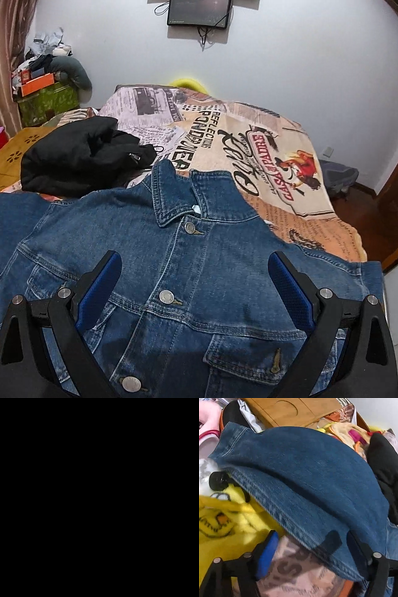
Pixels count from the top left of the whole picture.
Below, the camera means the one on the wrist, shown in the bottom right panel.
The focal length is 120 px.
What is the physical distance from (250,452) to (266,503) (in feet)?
0.223

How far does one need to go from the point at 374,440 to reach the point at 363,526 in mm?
277

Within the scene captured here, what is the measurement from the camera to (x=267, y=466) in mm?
118

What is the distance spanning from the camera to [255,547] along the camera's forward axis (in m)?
0.082

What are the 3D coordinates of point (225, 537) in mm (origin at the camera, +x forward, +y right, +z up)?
(107, -85, -44)

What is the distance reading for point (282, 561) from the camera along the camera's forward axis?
0.356ft

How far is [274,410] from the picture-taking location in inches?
8.39

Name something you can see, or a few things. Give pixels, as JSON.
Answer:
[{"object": "yellow blanket", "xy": [209, 524]}]

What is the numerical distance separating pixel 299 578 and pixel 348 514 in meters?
0.098

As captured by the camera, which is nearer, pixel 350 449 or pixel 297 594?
pixel 297 594

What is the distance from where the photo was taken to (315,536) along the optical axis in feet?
0.364

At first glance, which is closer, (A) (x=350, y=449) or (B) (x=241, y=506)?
(B) (x=241, y=506)

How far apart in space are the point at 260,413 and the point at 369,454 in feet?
0.919

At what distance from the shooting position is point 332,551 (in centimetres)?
11.0

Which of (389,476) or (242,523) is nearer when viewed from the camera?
(242,523)

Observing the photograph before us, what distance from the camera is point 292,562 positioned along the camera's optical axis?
11.0cm

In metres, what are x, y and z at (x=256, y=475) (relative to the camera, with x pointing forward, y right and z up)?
(0.116, -0.045, 0.024)

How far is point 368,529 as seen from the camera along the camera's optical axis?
13.4 cm
